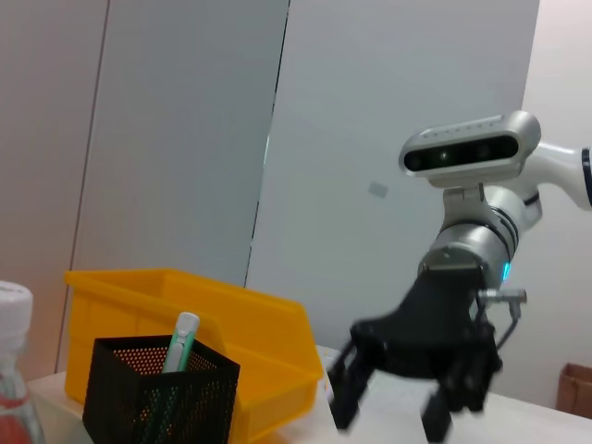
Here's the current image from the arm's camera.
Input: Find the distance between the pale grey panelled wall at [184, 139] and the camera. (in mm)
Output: Roughly 738mm.
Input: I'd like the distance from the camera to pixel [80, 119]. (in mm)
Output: Roughly 572mm.
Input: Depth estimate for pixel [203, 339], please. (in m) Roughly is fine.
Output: Roughly 0.44m.
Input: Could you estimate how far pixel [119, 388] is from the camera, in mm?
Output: Roughly 336mm.
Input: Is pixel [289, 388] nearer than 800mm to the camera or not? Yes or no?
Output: Yes.
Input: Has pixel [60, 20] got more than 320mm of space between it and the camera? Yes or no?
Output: Yes.
